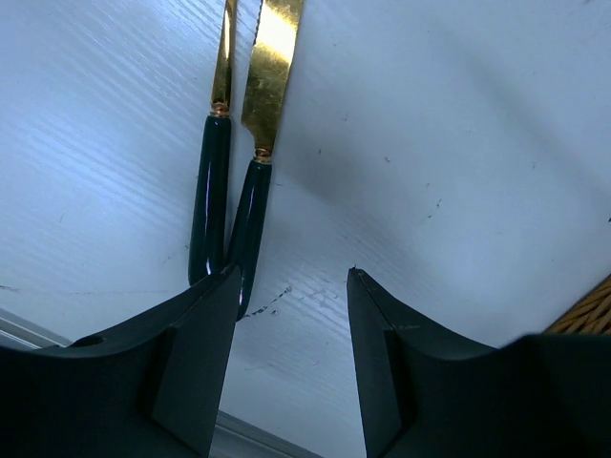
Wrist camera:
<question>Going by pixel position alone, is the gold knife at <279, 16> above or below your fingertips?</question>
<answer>In the photo, the gold knife at <279, 16> is above the fingertips.</answer>
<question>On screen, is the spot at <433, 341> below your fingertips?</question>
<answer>Yes.</answer>
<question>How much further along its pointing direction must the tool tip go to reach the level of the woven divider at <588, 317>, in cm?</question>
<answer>1.2 centimetres in the pointing direction.</answer>
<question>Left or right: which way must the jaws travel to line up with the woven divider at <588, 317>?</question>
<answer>Pretty sure it's right.</answer>
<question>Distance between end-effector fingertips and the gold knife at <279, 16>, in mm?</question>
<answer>Around 99 millimetres, I'd say.</answer>
